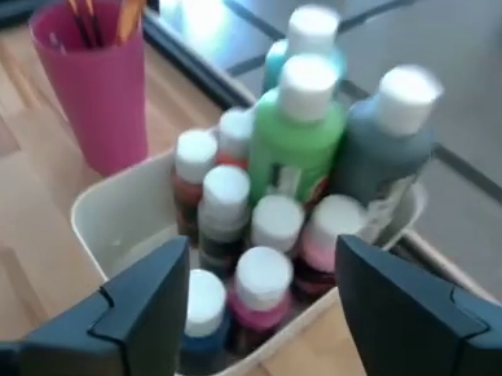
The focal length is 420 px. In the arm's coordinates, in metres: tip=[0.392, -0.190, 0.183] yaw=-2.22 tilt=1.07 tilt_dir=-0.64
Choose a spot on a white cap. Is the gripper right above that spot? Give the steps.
White cap: pixel (264, 265)
Going straight down, the gripper lands: below the picture
Gap right in the picture ≈ 0.006 m
Gap up in the picture ≈ 0.051 m
Picture right, in the arm's axes = (cos(yaw), sin(yaw)) = (cos(-2.22), sin(-2.22)) = (-0.605, -0.797)
Picture up, in the arm's axes = (-sin(yaw), cos(yaw)) = (0.797, -0.605)
Move = gap right × picture right + gap up × picture up = 0.006 × (-0.605, -0.797) + 0.051 × (0.797, -0.605) = (0.037, -0.036) m
Target = tip + move = (0.392, -0.190) + (0.037, -0.036) = (0.429, -0.226) m
Distance to move = √(0.037² + (-0.036)²) = 0.052 m
Lined up (within 0.02 m)? 0.052 ≥ 0.02, so no
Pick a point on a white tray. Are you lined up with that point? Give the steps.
White tray: pixel (123, 208)
Going straight down, the gripper lands: below the picture
Gap right in the picture ≈ -0.086 m
Gap up in the picture ≈ 0.120 m
Picture right, in the arm's axes = (cos(yaw), sin(yaw)) = (cos(-2.22), sin(-2.22)) = (-0.605, -0.797)
Picture up, in the arm's axes = (-sin(yaw), cos(yaw)) = (0.797, -0.605)
Move = gap right × picture right + gap up × picture up = -0.086 × (-0.605, -0.797) + 0.120 × (0.797, -0.605) = (0.148, -0.004) m
Target = tip + move = (0.392, -0.190) + (0.148, -0.004) = (0.540, -0.194) m
Distance to move = √(0.148² + (-0.004)²) = 0.148 m
Lined up (within 0.02 m)? 0.148 ≥ 0.02, so no
